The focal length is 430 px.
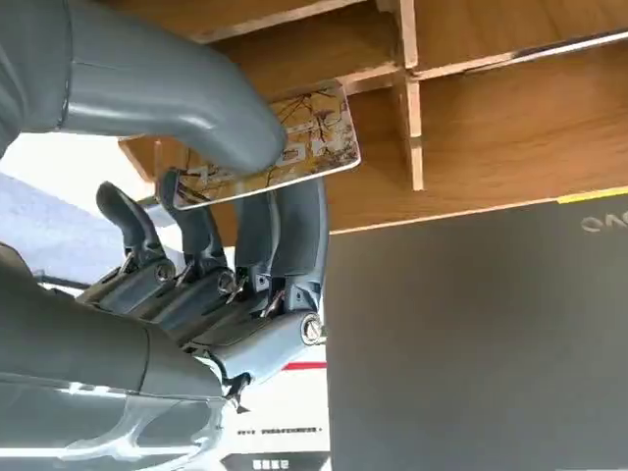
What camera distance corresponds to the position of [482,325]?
0.23 meters

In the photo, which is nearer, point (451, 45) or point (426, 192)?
point (451, 45)

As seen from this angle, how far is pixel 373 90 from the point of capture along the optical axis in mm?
197

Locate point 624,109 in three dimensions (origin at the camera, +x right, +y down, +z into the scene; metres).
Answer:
(0.118, -0.048, 0.170)

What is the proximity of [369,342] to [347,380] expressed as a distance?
0.02 m

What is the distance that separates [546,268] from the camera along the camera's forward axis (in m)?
0.23

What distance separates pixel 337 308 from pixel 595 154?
0.14 meters

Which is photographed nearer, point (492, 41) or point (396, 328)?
point (492, 41)

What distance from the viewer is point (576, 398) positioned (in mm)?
197

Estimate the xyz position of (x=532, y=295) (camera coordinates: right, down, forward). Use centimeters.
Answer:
(11.3, 3.1, 22.8)

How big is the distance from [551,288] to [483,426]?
0.264 ft

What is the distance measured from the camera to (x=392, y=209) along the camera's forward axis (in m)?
0.17

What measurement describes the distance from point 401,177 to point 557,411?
12.7cm

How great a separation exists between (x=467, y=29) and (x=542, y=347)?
0.15 m

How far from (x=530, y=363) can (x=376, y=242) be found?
104 mm

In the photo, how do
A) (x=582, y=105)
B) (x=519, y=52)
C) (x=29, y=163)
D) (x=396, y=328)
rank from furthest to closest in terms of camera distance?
1. (x=29, y=163)
2. (x=396, y=328)
3. (x=582, y=105)
4. (x=519, y=52)

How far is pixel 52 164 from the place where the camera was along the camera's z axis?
0.35 m

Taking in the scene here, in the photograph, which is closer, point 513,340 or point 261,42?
point 261,42

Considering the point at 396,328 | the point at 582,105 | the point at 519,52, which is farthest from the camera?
the point at 396,328

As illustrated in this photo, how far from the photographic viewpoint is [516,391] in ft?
0.67

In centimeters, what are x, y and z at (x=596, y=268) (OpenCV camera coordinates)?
(14.5, 1.7, 22.9)

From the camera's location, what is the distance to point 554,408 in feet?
0.65

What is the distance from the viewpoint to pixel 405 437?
0.20 metres
